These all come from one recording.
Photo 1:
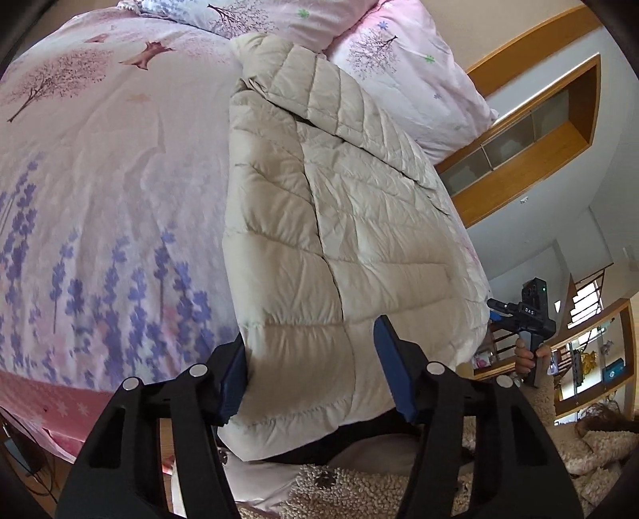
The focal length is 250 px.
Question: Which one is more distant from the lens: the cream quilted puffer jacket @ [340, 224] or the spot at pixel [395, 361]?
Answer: the cream quilted puffer jacket @ [340, 224]

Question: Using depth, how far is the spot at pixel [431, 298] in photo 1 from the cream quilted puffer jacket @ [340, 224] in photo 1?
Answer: 10.5 cm

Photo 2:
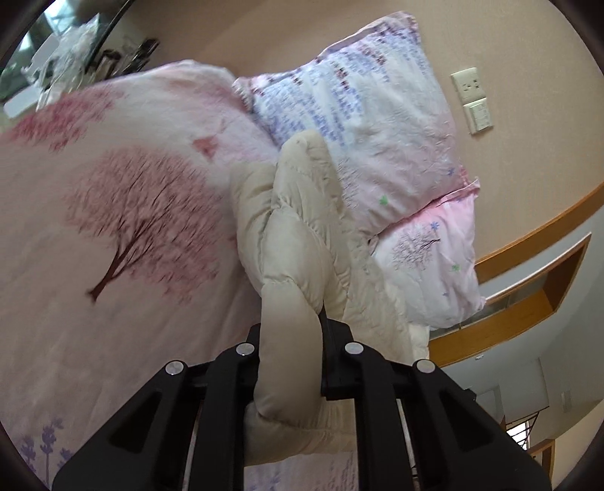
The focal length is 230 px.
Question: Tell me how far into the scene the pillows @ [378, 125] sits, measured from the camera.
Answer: 36.1 cm

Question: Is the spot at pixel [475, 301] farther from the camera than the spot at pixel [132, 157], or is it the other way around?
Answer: the spot at pixel [475, 301]

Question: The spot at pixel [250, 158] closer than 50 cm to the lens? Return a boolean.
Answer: true

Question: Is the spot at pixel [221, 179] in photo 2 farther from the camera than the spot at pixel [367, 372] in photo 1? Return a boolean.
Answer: true

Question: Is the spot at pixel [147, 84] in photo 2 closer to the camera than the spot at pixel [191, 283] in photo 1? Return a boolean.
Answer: false

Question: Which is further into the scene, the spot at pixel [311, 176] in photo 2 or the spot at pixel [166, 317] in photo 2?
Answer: the spot at pixel [311, 176] in photo 2

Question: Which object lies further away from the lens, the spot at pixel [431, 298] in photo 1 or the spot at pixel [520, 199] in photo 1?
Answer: the spot at pixel [520, 199] in photo 1

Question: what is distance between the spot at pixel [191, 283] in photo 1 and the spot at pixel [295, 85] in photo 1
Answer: 22.5 cm

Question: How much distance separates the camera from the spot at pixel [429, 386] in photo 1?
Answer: 6.9 cm

